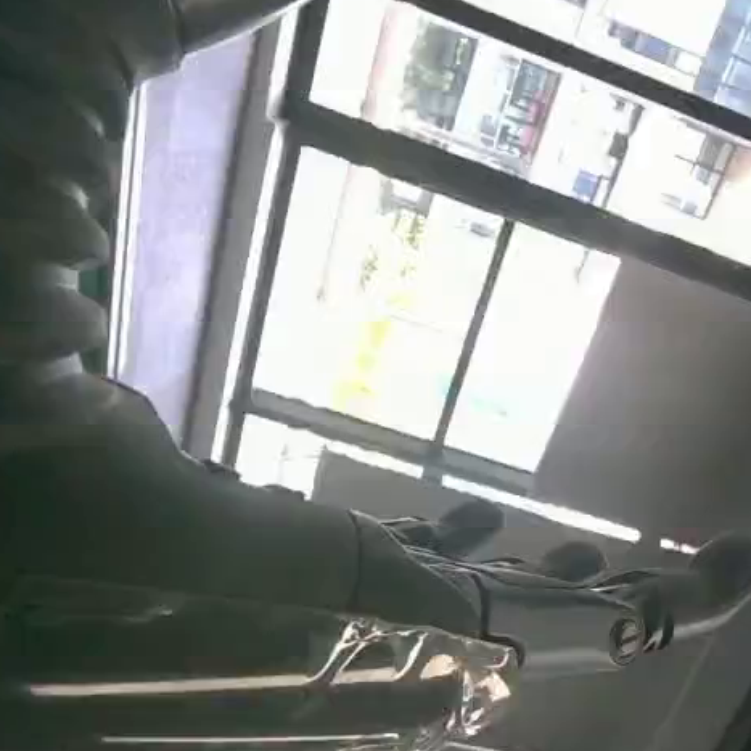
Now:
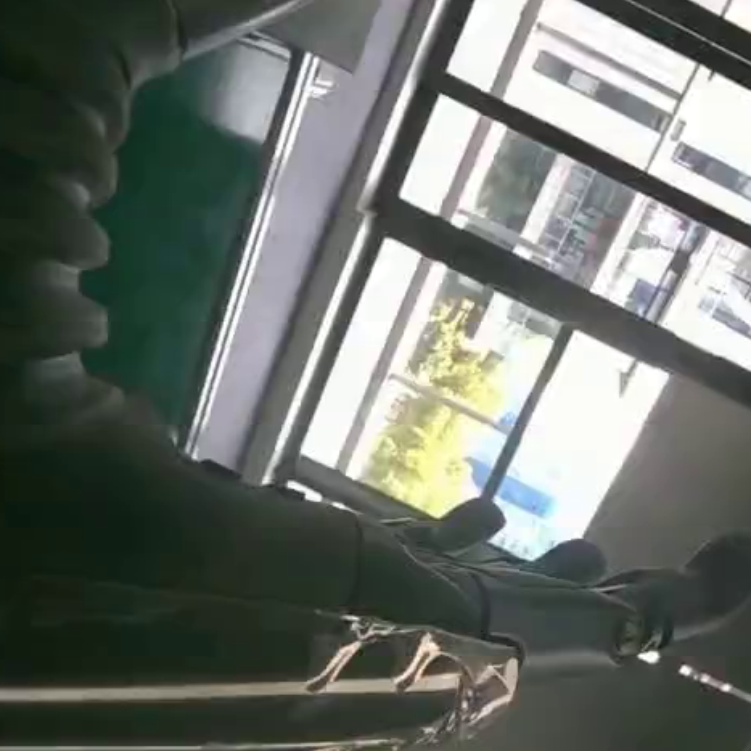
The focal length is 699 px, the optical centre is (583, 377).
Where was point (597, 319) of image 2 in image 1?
[539, 213]
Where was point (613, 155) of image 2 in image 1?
[537, 31]
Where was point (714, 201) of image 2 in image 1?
[649, 73]
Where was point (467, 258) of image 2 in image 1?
[397, 161]
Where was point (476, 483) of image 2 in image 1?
[437, 395]
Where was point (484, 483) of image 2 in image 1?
[445, 394]
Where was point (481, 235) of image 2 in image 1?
[410, 136]
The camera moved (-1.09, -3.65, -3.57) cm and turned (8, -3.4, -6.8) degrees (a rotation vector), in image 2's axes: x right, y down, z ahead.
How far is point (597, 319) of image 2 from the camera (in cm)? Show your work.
Match in image 1: (539, 213)
Lens distortion: small
Corrected for the turn = (539, 213) rotated by (-8, 3.4, 6.8) degrees = (595, 312)
Shift in y = 312 - 319 = -7 px, too small to triangulate
Depth by eye ≈ 312.1 cm
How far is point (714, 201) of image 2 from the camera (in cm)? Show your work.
Match in image 1: (649, 73)
Lens distortion: small
Corrected for the turn = (649, 73) rotated by (-8, 3.4, 6.8) degrees = (716, 193)
Shift in y = 193 - 201 = -8 px, too small to triangulate
Depth by eye ≈ 294.3 cm
